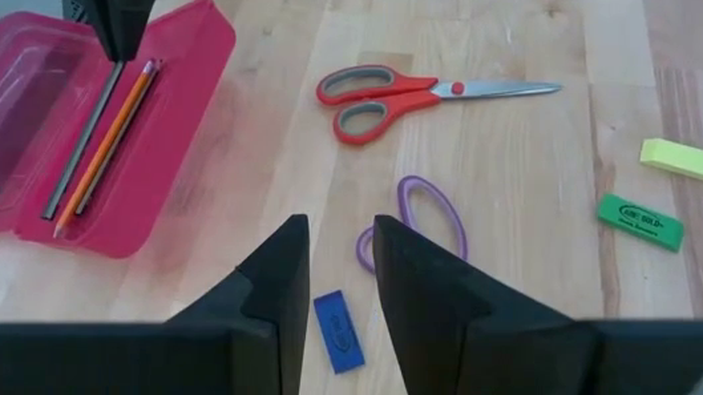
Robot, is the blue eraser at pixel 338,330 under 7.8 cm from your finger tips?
no
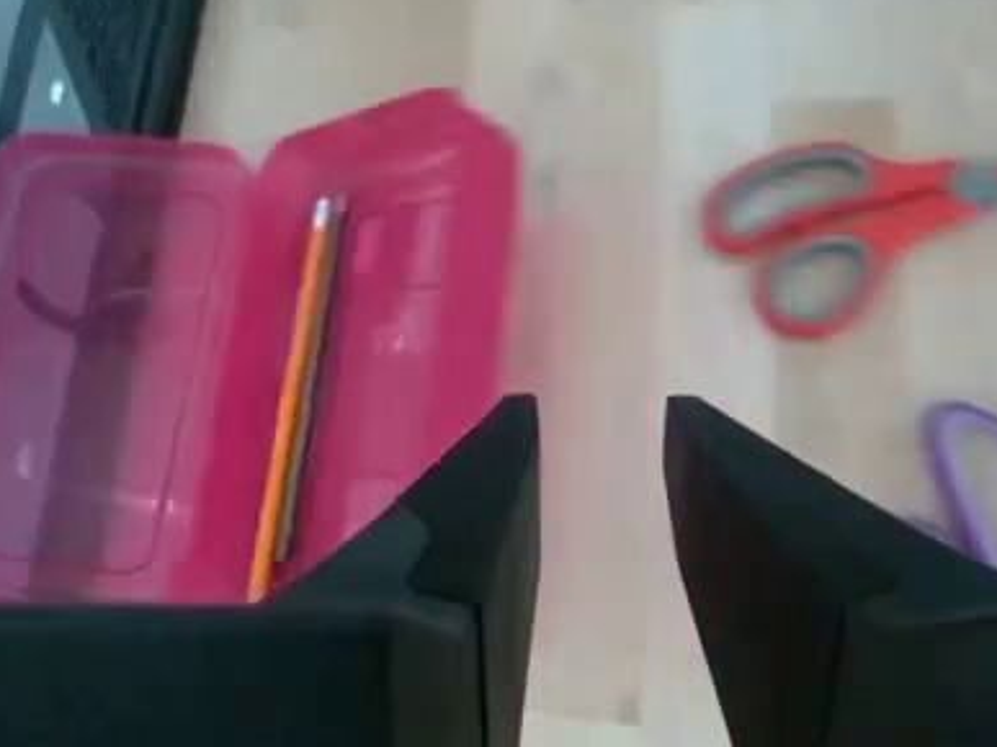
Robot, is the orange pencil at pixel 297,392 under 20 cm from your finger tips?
no
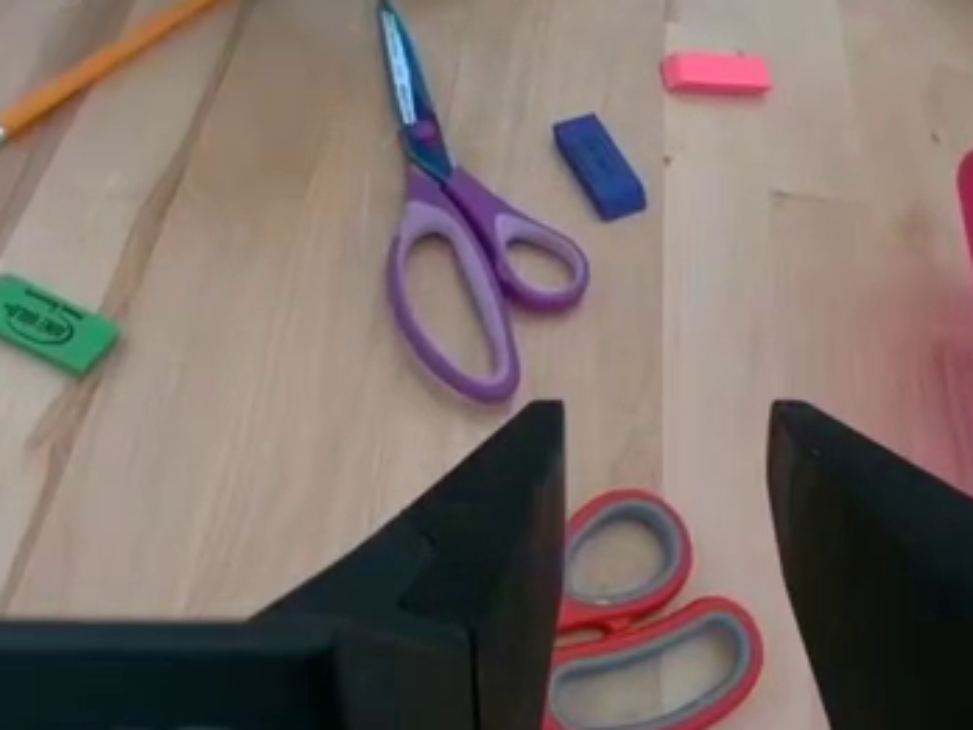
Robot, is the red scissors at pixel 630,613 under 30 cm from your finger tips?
yes
